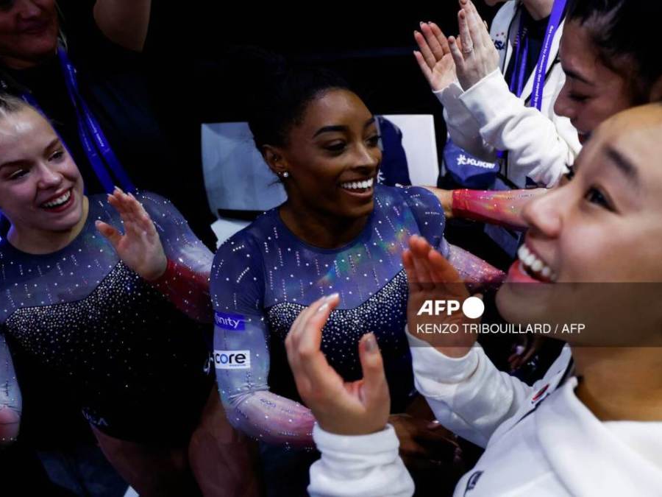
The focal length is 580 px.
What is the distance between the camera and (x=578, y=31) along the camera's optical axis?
2.54 ft

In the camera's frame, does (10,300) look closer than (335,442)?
No

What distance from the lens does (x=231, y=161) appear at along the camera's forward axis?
0.91 meters

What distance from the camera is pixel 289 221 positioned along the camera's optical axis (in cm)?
89

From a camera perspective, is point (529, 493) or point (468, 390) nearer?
point (529, 493)

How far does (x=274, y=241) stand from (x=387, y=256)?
0.58 ft

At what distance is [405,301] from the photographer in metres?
0.90

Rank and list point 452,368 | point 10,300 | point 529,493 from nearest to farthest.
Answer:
point 529,493, point 452,368, point 10,300

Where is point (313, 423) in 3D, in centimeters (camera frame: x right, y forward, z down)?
(-3, 90, 27)

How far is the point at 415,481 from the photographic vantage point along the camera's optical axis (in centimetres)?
100

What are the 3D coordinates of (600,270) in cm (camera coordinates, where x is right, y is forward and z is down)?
(29, 60, 2)

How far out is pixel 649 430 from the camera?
0.57 metres

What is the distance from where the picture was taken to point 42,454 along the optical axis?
113 centimetres

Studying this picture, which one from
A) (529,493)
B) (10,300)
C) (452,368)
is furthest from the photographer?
(10,300)

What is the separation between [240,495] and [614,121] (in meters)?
0.90

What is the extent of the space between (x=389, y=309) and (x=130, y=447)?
1.86ft

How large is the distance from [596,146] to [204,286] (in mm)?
618

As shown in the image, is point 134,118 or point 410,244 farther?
point 134,118

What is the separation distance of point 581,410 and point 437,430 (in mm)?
416

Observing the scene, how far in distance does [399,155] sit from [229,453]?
61 cm

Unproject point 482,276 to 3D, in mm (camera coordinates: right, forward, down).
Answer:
(240, 898, 44)

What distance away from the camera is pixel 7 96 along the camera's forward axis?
33.2 inches

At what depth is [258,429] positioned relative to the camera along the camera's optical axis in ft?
3.03
